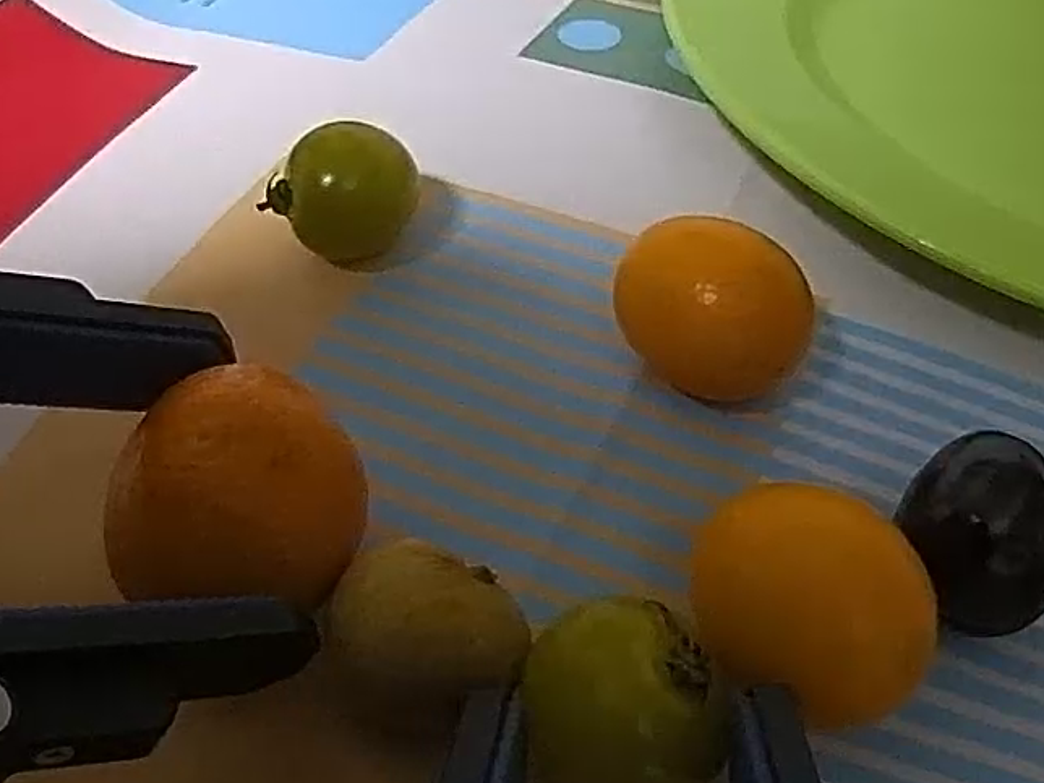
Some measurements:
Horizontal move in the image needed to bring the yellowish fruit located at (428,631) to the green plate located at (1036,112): right.
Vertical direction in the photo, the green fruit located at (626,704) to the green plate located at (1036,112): up.
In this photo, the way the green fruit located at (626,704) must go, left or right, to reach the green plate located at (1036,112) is right.
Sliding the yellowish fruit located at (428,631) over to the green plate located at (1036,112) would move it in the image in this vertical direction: up.
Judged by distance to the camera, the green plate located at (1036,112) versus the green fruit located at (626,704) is farther.
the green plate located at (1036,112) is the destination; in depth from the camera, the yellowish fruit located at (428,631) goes farther
